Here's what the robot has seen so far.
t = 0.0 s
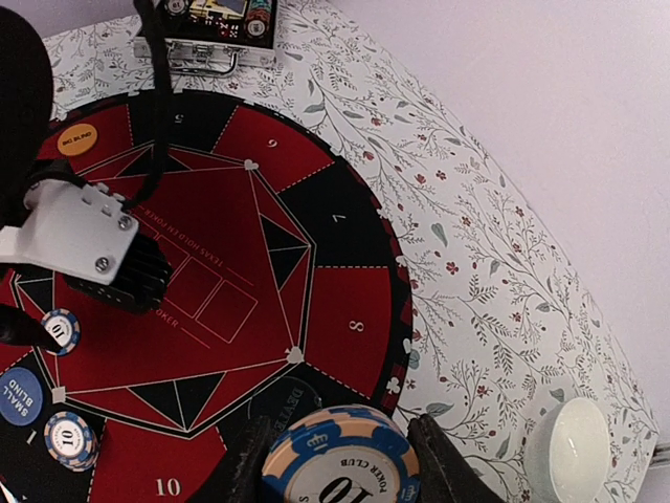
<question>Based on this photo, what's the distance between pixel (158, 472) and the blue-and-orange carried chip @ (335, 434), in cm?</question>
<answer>23.0</answer>
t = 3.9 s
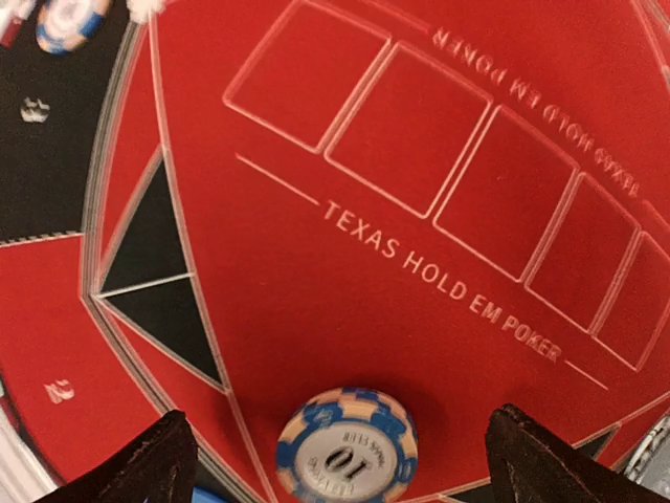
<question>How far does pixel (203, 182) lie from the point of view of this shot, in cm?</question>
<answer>10.3</answer>
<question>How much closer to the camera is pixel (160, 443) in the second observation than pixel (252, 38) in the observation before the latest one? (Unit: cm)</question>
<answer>40.2</answer>
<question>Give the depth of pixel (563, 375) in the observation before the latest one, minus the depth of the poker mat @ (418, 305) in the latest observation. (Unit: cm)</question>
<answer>27.3</answer>
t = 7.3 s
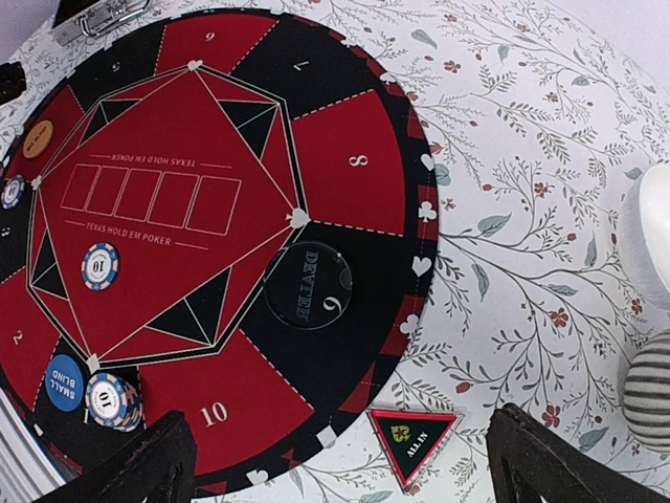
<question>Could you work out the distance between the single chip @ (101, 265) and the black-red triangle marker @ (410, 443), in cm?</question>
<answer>27.2</answer>
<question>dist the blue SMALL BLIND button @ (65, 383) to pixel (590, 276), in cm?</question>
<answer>44.0</answer>
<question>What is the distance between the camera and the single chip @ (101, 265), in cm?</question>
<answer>24.9</answer>
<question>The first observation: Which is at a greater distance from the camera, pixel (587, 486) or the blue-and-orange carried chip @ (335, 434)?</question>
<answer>pixel (587, 486)</answer>
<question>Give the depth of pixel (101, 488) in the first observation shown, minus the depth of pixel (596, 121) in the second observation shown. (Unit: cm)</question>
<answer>8.6</answer>
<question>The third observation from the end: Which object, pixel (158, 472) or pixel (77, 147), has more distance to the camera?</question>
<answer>pixel (77, 147)</answer>
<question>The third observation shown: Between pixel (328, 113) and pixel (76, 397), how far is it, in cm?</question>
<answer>31.4</answer>
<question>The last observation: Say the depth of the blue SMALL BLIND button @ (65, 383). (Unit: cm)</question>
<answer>22.0</answer>
